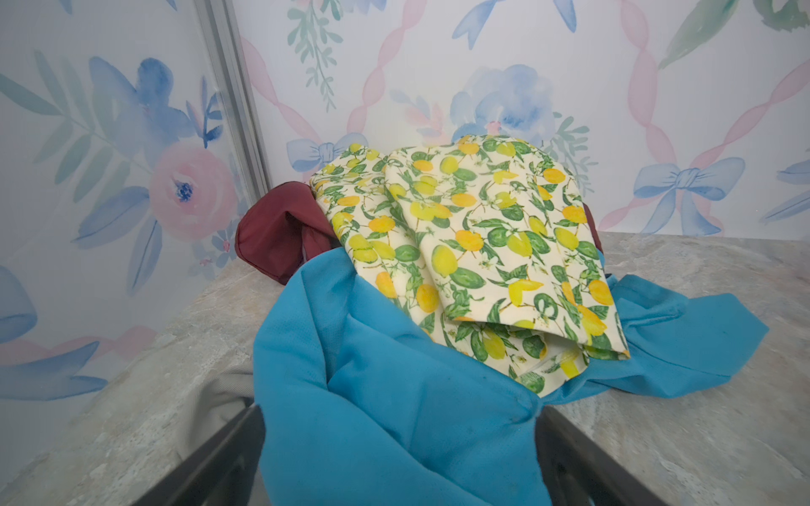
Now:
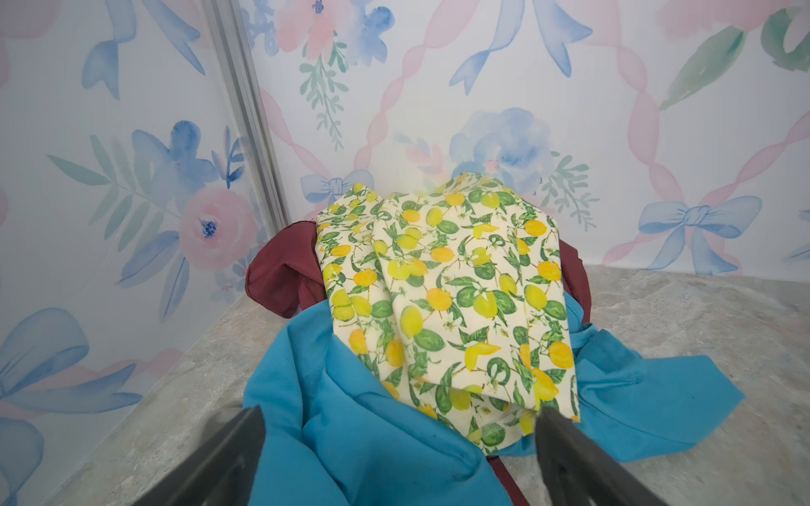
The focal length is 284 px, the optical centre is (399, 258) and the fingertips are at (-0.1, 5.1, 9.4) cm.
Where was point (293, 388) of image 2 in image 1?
[312, 340]
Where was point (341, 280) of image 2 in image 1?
[355, 226]
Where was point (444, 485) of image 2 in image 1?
[503, 429]
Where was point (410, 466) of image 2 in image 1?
[467, 407]
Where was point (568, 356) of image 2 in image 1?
[607, 294]
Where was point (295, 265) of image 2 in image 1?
[298, 214]
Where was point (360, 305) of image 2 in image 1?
[382, 249]
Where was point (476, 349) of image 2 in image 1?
[519, 285]
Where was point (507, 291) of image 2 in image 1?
[538, 232]
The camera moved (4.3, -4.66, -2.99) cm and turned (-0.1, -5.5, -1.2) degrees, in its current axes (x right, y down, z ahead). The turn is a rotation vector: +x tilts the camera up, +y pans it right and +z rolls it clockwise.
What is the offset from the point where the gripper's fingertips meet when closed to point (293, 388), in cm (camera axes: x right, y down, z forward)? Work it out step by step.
In image 1: (312, 340)
Lens distortion: small, but non-square pixels can throw off triangulation
Estimated depth: about 22.4 cm
Right of the camera: about -8.3 cm
Down from the camera: about 9.6 cm
Offset = (right, down, depth) - fingertips = (-8.3, 9.6, 22.4) - (-0.1, 5.1, 9.4) = (-8.2, 4.5, 13.0) cm
Between the fingers? no
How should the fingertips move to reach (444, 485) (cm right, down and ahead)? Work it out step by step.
In image 1: (503, 429)
Lens distortion: small
With the camera's turn undone = (503, 429) rotated by (0.1, 5.5, 1.2) degrees = (531, 438)
Shift in x = 531 - 444 = 87 px
Pixels from centre = 531 - 399 = 132 px
Depth = (focal length * move right - pixels from centre * move ahead) / shift = (284 * 4.3 - 132 * (-2.99)) / 87 = (1221.2 - (-394.68)) / 87 = 1615.88 / 87 = 18.6 cm
Right of the camera: about 3.0 cm
Down from the camera: about 13.9 cm
Offset = (right, down, depth) - fingertips = (3.0, 13.9, 18.6) - (-0.1, 5.1, 9.4) = (3.1, 8.8, 9.2) cm
Between the fingers? no
